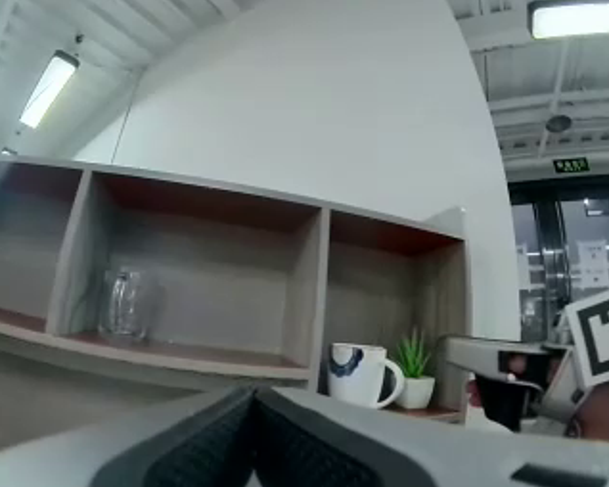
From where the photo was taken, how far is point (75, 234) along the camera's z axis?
0.885ft

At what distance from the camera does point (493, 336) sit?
0.512 meters

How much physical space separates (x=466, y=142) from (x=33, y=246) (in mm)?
897

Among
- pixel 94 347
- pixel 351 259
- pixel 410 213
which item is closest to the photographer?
pixel 94 347

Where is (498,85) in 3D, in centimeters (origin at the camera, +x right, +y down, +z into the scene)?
(154.6, -120.4, 195.0)

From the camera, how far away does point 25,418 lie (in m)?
0.283

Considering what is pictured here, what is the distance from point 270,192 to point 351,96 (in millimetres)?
623

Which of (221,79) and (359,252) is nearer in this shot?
(359,252)

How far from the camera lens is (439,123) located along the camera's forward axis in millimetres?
676

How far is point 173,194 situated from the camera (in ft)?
1.192

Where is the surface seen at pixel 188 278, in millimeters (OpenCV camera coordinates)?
(-183, 57, 430)

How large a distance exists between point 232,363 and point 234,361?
0.72 inches

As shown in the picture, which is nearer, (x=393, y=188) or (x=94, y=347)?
(x=94, y=347)

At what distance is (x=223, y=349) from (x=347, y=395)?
7.51 inches

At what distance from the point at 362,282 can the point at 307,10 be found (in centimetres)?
119.1

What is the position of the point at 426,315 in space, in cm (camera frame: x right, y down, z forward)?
(22.3, 12.9, 51.2)

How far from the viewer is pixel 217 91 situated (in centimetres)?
119.4

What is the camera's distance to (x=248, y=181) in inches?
36.65

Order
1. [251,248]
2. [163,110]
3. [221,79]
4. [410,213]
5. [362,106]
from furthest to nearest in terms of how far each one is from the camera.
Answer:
[163,110] > [221,79] > [362,106] > [410,213] > [251,248]

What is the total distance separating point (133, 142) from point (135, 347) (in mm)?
1663

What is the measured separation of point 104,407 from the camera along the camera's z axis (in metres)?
0.337

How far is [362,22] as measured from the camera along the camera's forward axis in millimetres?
887

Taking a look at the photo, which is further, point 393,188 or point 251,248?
point 393,188
